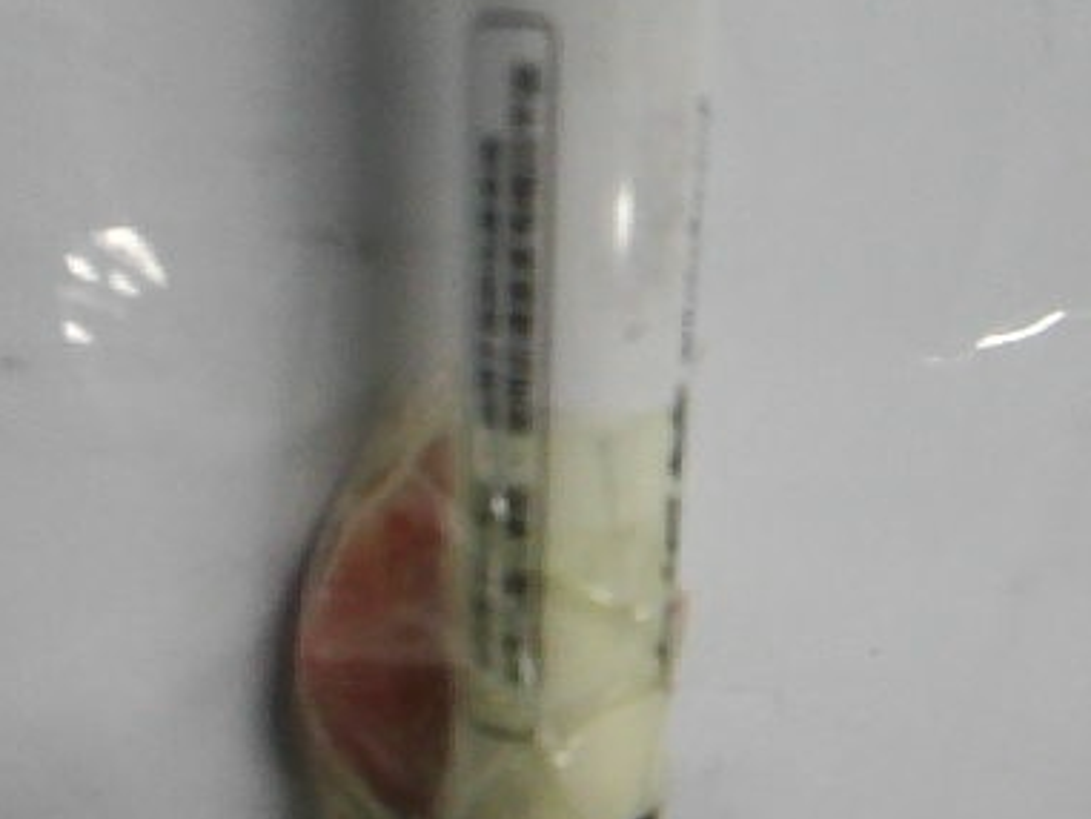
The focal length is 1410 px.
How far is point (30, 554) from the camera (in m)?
0.095
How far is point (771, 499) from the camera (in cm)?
11.7
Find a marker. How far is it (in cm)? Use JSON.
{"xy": [582, 58], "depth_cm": 7.6}
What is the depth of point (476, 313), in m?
0.082
